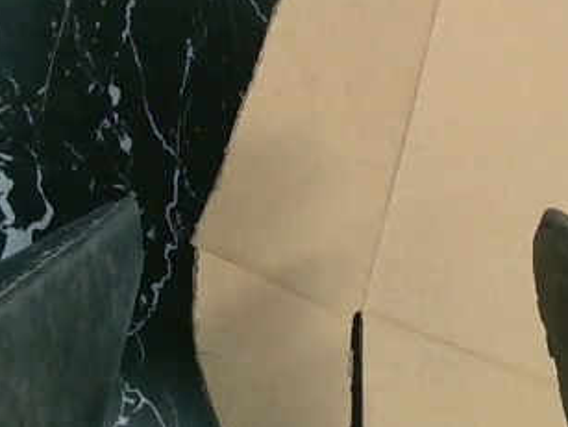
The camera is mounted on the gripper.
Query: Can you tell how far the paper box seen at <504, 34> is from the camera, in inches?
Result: 10 in
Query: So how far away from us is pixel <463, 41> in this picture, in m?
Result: 0.23 m
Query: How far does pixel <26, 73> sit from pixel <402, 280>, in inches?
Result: 7 in
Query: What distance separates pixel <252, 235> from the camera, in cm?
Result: 17 cm
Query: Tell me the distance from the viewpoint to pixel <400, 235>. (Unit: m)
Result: 0.21 m
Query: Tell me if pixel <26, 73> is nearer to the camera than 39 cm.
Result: yes
